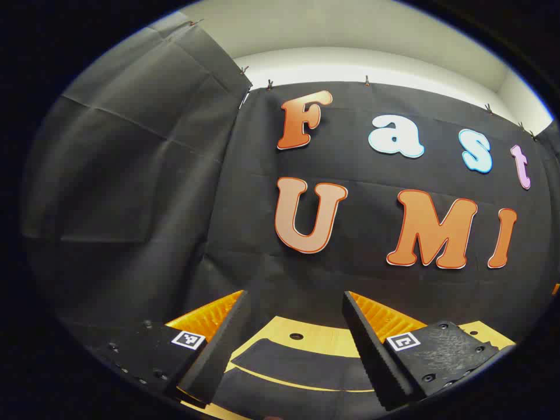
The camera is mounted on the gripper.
- What distance separates the surface at [254, 202] from the camera (centimeters)? Format: JSON
- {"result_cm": 66.6}
- How far does the surface at [260, 209] lie from the point of view of this shot (centimeters)? Format: JSON
- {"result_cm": 66.2}
- what's the real distance the surface at [402, 208] to the surface at [260, 209]
Give it in centimeters. Format: JSON
- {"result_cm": 47.4}
- quick q: the surface at [212, 232] farther from cam than the surface at [385, 300]? Format: JSON
- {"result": true}
- So how far away from us is the surface at [216, 329] in this picture (centimeters)? Format: JSON
- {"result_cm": 7.9}
- Work out which of the surface at [402, 208] and the surface at [236, 262] is closer to the camera. Format: JSON
- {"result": "surface at [402, 208]"}
- What is the distance between the surface at [236, 262] and the surface at [254, 202], measured point to point (centimeters)? Format: JSON
- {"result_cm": 27.0}
